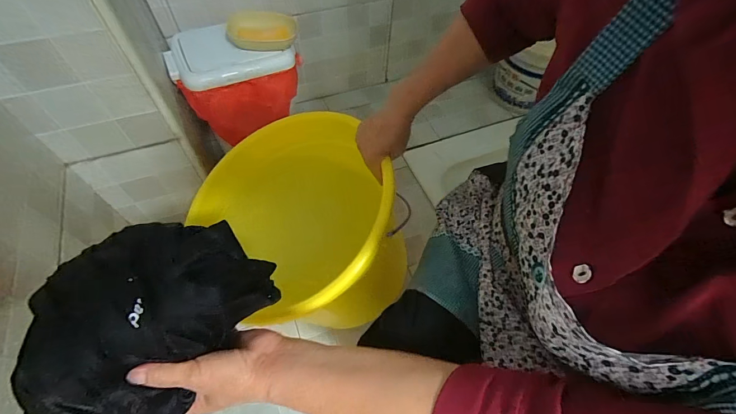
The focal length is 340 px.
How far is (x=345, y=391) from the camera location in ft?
0.875

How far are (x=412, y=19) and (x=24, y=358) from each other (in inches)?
47.54

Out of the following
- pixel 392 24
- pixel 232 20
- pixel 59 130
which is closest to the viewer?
pixel 59 130

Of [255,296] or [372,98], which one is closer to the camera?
[255,296]

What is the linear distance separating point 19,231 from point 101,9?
0.342 m

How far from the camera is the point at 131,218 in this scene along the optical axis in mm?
779

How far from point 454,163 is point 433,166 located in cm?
7.8

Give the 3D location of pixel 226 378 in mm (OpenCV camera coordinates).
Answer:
(-123, 148, 296)

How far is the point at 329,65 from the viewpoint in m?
1.141

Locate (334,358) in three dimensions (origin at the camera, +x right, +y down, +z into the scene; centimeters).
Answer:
(-2.9, 13.3, 29.9)

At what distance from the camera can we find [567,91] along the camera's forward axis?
0.225 meters

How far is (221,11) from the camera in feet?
2.884

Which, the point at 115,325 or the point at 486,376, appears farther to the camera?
the point at 115,325

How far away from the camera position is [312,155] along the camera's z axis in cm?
68.3

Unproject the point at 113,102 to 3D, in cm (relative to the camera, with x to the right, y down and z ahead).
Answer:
(-43.3, -17.9, 58.2)

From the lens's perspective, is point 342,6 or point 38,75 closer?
point 38,75

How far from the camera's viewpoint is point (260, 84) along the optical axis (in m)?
0.774

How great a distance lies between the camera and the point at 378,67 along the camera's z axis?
122.2 centimetres

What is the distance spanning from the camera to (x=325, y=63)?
1.130 m

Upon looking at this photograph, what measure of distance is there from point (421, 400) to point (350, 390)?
0.056 m

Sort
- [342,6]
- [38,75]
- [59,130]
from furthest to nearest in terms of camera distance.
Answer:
[342,6] > [59,130] > [38,75]

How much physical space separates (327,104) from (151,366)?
42.76 inches
